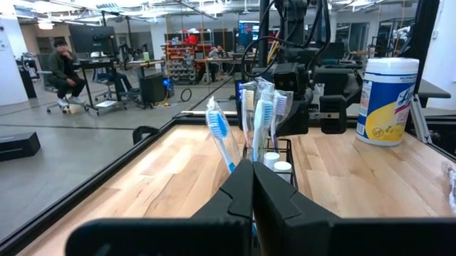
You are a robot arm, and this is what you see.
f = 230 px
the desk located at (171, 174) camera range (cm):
55
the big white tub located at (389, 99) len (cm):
24
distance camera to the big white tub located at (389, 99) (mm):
612
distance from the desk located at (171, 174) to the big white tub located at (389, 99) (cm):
60
